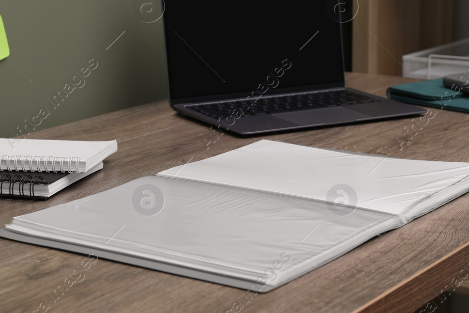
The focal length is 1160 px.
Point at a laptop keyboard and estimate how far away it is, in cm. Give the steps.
Location: (283, 103)
Opposite edges: (187, 108), (379, 98)
Size in the image = sqrt((379 - 187)^2 + (108 - 98)^2) = 192 px
Real size ≈ 23.0 cm
Depth = focal length * real size / size in the image = 1160 * 23.0 / 192 = 139.0 cm
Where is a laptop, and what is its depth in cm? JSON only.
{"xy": [262, 46], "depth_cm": 143.1}
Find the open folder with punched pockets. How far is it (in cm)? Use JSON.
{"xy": [253, 213], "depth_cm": 99.7}
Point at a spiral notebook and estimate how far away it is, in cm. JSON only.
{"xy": [8, 154], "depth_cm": 110.0}
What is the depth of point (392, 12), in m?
1.826
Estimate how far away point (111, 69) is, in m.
1.428
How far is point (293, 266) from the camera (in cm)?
90.0
